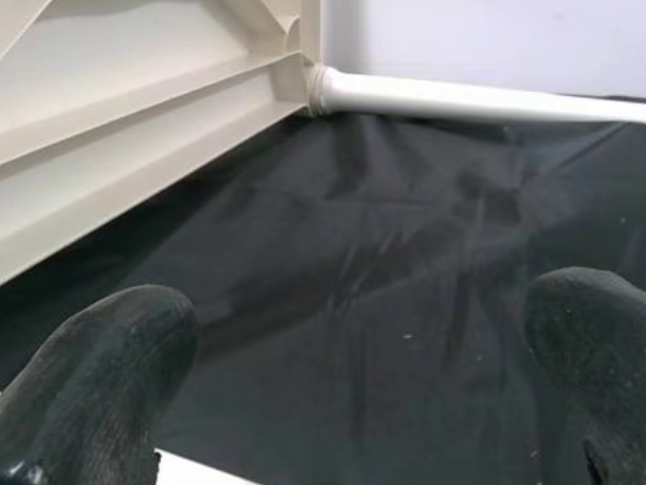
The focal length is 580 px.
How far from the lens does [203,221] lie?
0.420 metres

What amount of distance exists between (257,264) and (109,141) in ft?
0.367

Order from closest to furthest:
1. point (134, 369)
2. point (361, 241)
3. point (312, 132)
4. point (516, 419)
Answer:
1. point (134, 369)
2. point (516, 419)
3. point (361, 241)
4. point (312, 132)

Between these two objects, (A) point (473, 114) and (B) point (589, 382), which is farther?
(A) point (473, 114)

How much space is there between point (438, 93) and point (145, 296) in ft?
1.883

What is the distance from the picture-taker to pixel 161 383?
3.36 inches

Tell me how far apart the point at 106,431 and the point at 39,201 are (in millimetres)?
241

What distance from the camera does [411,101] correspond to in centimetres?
61.6

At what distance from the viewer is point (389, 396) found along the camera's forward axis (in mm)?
244

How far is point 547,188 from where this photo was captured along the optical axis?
47.0cm

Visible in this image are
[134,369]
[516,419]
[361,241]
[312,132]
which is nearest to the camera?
[134,369]

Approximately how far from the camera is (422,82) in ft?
2.071

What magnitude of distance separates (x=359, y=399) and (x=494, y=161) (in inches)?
13.34

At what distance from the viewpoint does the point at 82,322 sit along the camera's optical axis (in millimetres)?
77

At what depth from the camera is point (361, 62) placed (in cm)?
67.3

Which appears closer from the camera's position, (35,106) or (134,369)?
(134,369)

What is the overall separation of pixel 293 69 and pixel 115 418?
1.648 ft

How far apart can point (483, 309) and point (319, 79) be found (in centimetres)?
36.2

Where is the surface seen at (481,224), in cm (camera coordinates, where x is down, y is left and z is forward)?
(-1.3, -11.3, 41.5)

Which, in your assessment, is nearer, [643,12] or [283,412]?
[283,412]

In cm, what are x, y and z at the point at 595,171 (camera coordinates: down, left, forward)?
(-6.1, -23.2, 49.7)

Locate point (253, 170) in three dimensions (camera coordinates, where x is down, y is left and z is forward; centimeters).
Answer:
(-6.4, 6.2, 51.2)

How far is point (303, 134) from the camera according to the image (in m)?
0.570
